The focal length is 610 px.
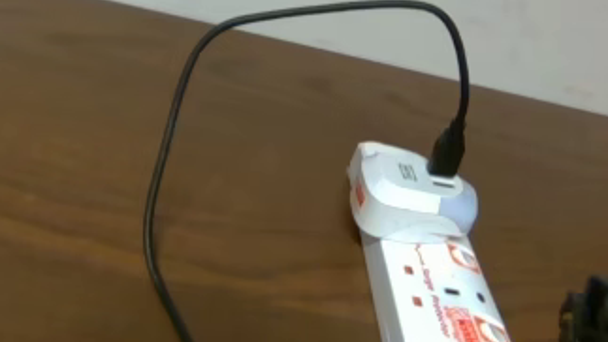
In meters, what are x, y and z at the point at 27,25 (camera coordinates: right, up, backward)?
(-0.239, 0.126, -0.501)

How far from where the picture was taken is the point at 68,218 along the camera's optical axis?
0.336 meters

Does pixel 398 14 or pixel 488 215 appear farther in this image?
pixel 398 14

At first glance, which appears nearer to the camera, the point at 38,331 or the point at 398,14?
the point at 38,331

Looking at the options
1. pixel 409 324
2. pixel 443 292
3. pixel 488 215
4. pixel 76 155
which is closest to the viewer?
pixel 409 324

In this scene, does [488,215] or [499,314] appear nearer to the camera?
[499,314]

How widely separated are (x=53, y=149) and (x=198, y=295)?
144 mm

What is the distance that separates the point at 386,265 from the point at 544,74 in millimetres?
419

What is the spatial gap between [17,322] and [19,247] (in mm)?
48

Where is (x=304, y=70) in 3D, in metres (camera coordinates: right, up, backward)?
(-0.001, 0.096, -0.573)

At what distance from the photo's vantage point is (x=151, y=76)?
0.487 metres

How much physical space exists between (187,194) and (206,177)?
2.4 centimetres

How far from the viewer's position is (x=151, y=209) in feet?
1.158

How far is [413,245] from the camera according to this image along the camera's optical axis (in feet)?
1.192

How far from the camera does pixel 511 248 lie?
0.435m

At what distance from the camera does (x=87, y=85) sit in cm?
44.9

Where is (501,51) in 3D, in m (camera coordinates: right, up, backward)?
(0.206, 0.127, -0.651)

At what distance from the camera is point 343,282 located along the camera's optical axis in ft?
1.177

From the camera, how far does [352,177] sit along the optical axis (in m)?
0.388

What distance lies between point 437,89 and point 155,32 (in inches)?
11.14

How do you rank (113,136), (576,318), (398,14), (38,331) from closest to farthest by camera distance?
1. (576,318)
2. (38,331)
3. (113,136)
4. (398,14)

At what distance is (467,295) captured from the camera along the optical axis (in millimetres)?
343

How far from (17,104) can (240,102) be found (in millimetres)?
169
